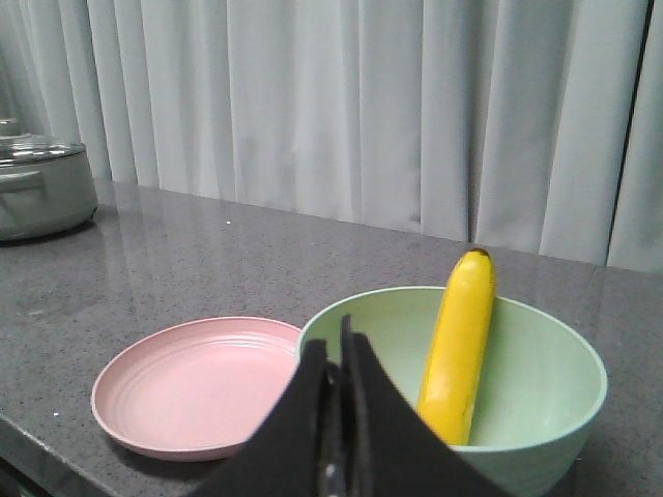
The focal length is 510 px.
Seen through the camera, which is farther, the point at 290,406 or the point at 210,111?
the point at 210,111

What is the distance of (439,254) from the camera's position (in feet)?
2.601

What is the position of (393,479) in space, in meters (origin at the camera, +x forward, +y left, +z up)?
(0.064, -0.008, -0.030)

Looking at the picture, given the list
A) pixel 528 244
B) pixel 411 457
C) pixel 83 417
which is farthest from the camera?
pixel 528 244

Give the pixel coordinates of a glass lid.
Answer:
[31,150]

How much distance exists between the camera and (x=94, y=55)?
48.83 inches

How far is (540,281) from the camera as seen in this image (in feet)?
2.262

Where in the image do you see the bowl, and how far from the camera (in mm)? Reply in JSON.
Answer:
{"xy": [539, 384], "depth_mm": 384}

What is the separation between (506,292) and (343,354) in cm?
59.9

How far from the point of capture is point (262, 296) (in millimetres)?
662

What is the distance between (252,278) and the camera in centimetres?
71.8

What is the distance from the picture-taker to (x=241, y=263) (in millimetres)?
775

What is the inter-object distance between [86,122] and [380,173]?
34.03 inches

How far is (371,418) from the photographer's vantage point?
80mm

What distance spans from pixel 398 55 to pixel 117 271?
0.540 m

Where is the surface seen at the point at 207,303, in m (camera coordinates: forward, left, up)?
(0.646, 0.153, -0.085)

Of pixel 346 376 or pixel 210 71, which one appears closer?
pixel 346 376

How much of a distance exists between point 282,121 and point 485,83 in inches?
15.20

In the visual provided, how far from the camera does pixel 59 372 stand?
0.507 m
